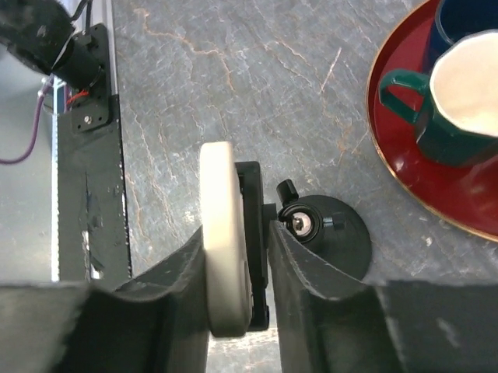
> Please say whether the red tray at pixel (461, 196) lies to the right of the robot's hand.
yes
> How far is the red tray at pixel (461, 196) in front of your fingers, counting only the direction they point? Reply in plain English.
10.8cm in the pointing direction.
